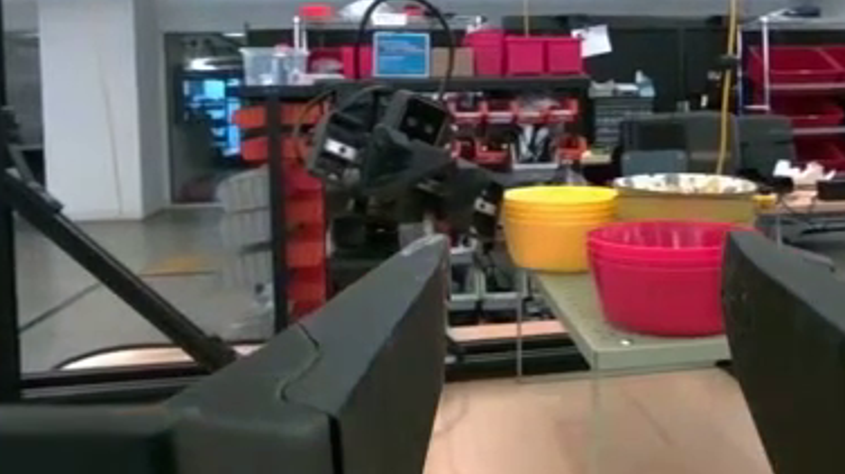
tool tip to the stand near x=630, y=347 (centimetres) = 36.5
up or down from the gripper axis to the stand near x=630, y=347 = down
